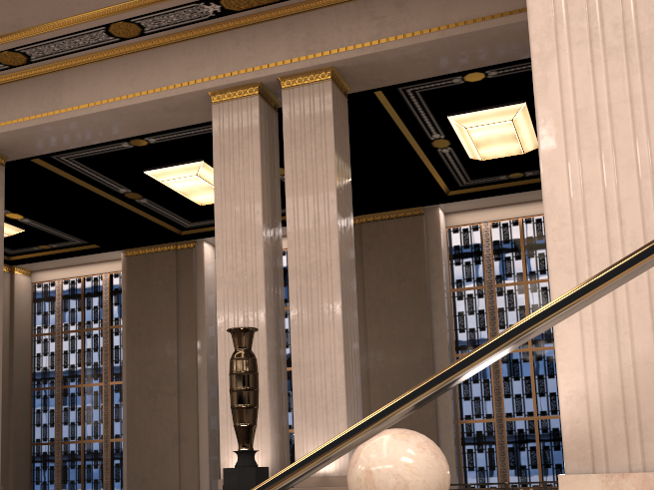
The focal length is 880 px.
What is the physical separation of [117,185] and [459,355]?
24.6 feet

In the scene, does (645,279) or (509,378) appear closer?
(645,279)

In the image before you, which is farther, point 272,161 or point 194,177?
point 194,177

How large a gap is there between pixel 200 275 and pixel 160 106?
7.32 metres

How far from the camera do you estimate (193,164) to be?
600 inches

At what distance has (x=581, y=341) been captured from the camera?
378cm

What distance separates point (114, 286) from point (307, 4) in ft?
35.8

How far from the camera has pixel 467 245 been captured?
59.9 feet

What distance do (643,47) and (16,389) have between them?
19119mm

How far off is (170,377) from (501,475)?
24.1ft

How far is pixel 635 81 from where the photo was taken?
396cm

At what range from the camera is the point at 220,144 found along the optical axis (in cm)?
1213

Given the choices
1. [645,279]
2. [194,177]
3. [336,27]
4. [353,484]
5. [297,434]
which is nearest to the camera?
[645,279]

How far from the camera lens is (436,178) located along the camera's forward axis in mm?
16724

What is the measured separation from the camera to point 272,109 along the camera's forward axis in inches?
493

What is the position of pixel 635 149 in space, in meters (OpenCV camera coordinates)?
(1.31, -0.40, 3.90)

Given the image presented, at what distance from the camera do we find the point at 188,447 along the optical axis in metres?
18.6

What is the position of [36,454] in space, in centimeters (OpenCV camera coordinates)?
(-701, 504, 2049)

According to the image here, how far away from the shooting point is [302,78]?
39.1ft

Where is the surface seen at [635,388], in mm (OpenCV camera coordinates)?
(1271, 596, 3669)

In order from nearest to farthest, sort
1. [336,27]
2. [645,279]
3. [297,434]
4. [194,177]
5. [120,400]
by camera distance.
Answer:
[645,279]
[297,434]
[336,27]
[194,177]
[120,400]

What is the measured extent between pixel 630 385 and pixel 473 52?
8537 millimetres
